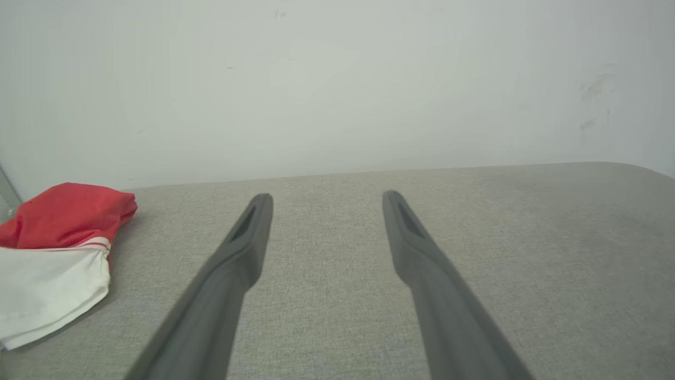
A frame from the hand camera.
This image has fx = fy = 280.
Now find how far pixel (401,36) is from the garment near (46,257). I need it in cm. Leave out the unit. 61.7
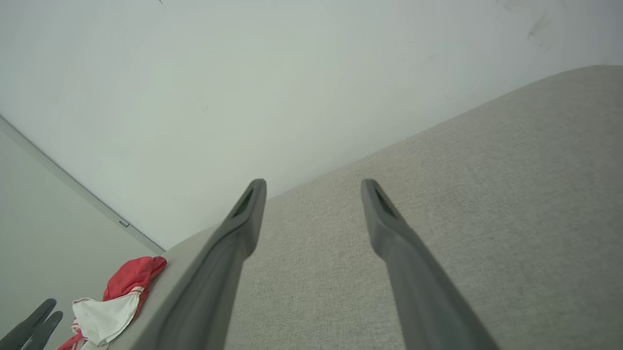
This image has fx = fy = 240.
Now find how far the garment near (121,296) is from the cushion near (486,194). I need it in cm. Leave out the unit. 68.1
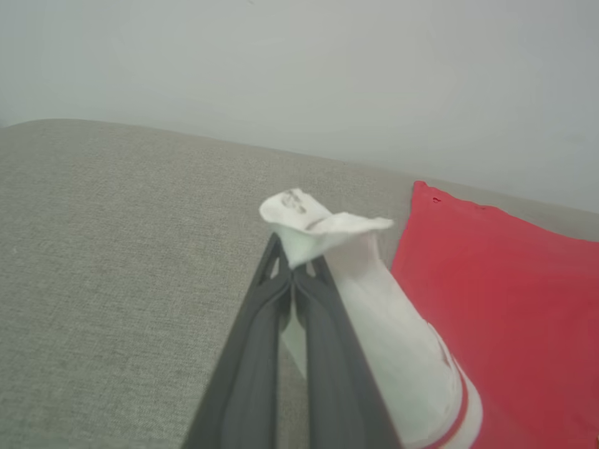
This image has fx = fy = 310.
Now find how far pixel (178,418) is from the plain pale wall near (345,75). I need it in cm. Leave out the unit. 54.0
